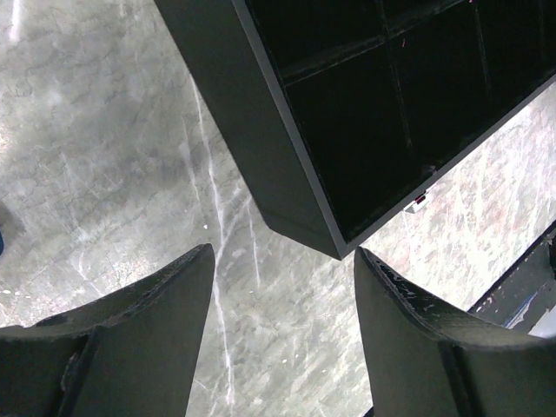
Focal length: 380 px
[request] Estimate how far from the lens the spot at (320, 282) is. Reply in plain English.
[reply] That's 28.5 cm.
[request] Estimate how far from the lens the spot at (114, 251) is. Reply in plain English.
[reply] That's 20.7 cm.
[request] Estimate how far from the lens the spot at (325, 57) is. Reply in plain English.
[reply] That's 18.9 cm.
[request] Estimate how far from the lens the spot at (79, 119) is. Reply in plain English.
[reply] That's 18.8 cm.
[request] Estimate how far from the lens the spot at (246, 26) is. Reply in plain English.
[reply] That's 14.1 cm.
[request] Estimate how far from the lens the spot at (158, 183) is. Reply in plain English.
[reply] That's 21.2 cm.
